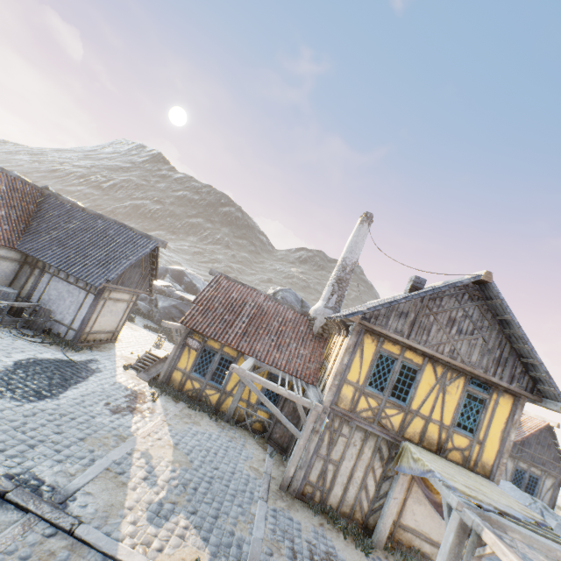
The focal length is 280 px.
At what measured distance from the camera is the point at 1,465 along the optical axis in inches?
223

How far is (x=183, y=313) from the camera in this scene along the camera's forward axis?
25625 mm

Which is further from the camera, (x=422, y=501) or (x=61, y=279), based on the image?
(x=61, y=279)

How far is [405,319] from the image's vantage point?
30.6 feet

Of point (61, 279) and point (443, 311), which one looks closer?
point (443, 311)

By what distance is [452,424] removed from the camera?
9016 millimetres

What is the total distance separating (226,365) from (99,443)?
5697mm

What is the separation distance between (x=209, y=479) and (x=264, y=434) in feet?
13.8

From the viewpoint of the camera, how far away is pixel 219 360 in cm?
1263

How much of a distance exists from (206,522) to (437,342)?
26.9 ft

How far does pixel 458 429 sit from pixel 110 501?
980 centimetres

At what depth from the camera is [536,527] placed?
6445 millimetres

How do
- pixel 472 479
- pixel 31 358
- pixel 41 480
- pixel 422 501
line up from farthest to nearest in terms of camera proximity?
pixel 31 358 → pixel 422 501 → pixel 472 479 → pixel 41 480

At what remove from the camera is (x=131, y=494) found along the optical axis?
6.34 metres

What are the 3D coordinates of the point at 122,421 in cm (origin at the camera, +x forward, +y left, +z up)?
(885, 499, -444)

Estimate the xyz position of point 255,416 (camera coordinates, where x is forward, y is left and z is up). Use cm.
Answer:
(1223, 109, -595)

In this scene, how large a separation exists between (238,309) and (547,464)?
22.3m

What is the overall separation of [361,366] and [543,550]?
5.23 m

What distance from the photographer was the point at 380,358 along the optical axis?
30.9 ft

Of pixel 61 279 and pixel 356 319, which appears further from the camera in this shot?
pixel 61 279

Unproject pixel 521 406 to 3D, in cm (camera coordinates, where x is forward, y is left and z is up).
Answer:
(909, -782, -407)

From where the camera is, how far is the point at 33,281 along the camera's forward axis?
13172 millimetres

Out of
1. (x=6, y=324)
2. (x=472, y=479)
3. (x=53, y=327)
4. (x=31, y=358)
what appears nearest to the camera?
(x=472, y=479)
